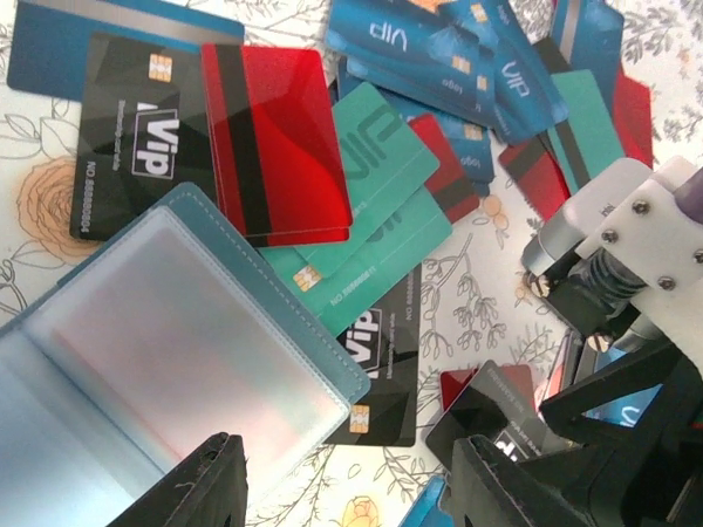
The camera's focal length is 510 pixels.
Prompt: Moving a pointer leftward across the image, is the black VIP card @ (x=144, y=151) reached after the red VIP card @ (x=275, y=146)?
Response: yes

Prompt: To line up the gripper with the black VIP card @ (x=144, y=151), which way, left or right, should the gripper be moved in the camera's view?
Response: left

